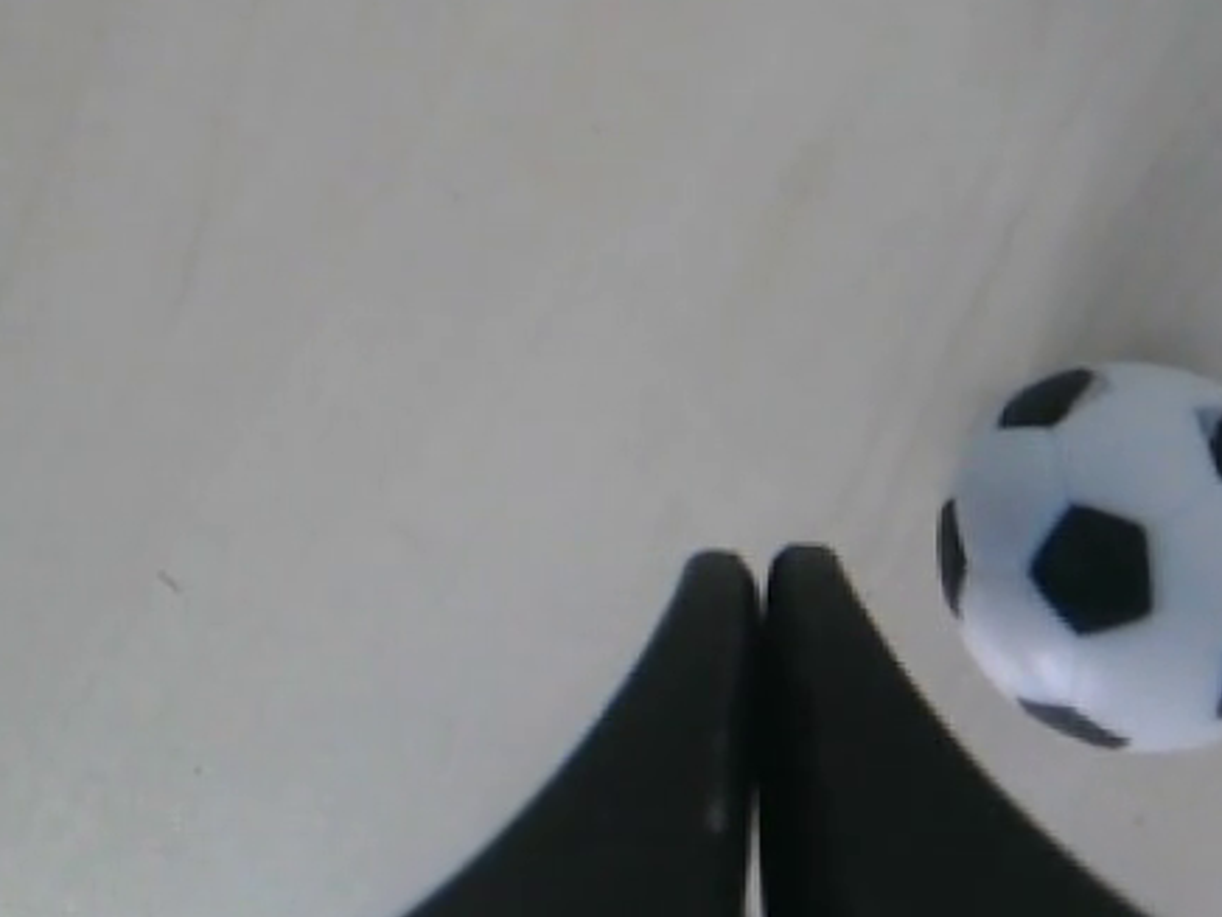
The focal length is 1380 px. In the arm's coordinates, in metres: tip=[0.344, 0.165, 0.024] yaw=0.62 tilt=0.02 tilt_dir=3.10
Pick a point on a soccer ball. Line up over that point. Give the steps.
Soccer ball: pixel (1128, 522)
Where the gripper would land: (769, 484)
Offset right in the picture ~ 0.030 m
Offset up in the picture ~ 0.014 m, ignoring height (the point only appears below the landing spot because of the viewpoint)
Picture right, in the arm's axes = (cos(yaw), sin(yaw)) = (cos(0.62), sin(0.62)) = (0.814, 0.581)
Picture up, in the arm's axes = (-sin(yaw), cos(yaw)) = (-0.581, 0.814)
Move = offset right * picture right + offset up * picture up = 0.030 * (0.814, 0.581) + 0.014 * (-0.581, 0.814) = (0.016, 0.029) m
Goal = tip + move = (0.344, 0.165) + (0.016, 0.029) = (0.360, 0.194) m
Distance to move = sqrt(0.016**2 + 0.029**2) = 0.033 m
Lined up already (within 0.02 m)? 0.033 >= 0.02, so no
